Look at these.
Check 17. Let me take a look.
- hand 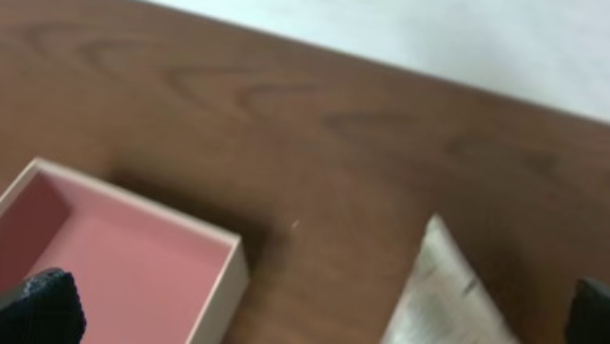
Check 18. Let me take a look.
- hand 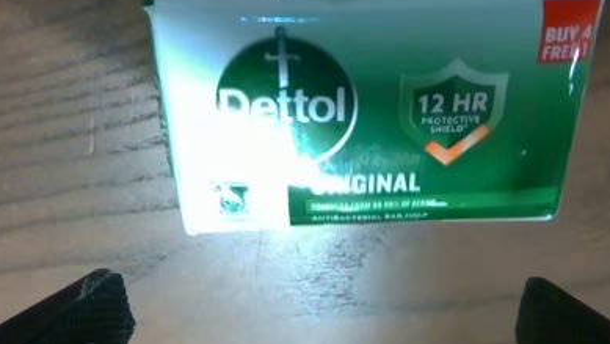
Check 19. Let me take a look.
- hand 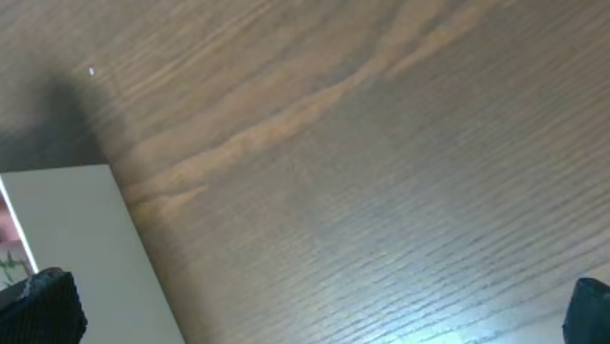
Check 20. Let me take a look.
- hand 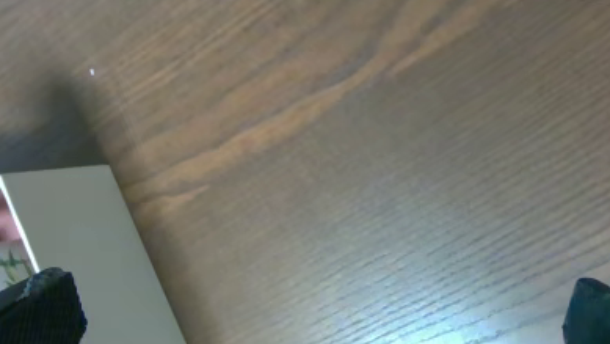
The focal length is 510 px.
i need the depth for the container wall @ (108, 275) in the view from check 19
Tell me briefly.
Close to 320 millimetres.

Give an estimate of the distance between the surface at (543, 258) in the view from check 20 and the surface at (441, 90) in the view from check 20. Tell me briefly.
Best guess: 111 millimetres.

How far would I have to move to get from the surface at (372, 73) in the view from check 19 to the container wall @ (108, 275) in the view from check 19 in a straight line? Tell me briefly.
approx 204 millimetres

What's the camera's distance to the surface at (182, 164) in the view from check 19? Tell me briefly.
350 millimetres.

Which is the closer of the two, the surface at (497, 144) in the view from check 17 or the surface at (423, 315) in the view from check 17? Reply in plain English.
Should be the surface at (423, 315) in the view from check 17.

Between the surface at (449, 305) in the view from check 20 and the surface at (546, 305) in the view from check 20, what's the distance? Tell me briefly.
Just about 53 millimetres.

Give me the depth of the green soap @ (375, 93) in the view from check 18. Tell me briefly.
99 millimetres from the camera.

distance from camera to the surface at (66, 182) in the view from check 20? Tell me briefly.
Roughly 323 millimetres from the viewpoint.

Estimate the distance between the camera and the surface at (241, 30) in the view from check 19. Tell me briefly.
It's about 330 millimetres away.

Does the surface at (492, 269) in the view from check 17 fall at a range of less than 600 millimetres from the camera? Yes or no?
yes

